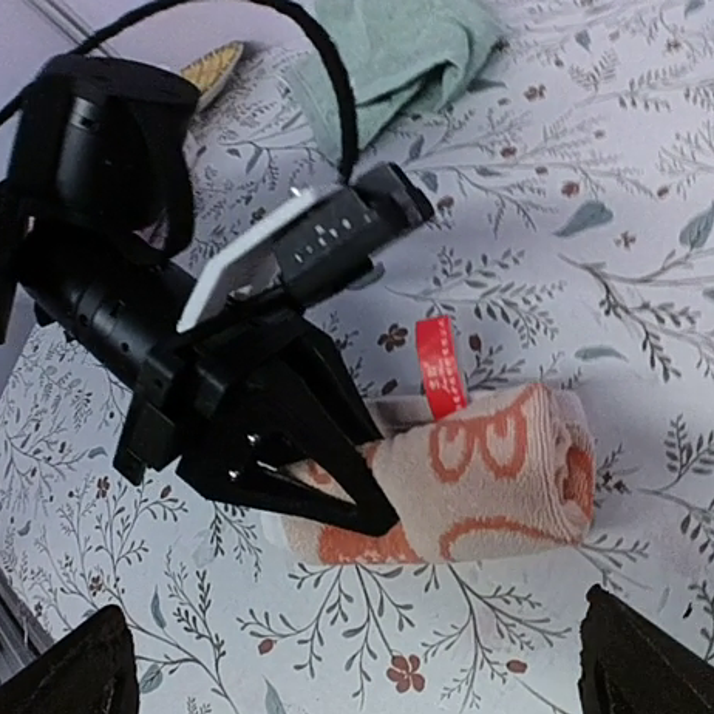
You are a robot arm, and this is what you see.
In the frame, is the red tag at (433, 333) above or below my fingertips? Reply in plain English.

The red tag at (433, 333) appears above the fingertips in the frame.

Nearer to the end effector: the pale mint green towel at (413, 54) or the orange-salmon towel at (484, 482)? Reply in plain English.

Checking the orange-salmon towel at (484, 482) against the pale mint green towel at (413, 54), the one nearer my gripper is the orange-salmon towel.

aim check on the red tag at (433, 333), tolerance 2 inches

Yes

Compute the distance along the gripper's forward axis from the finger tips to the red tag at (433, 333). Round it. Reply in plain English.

Along the gripper's pointing direction, the red tag at (433, 333) lies ahead of the fingertips by 5 inches.

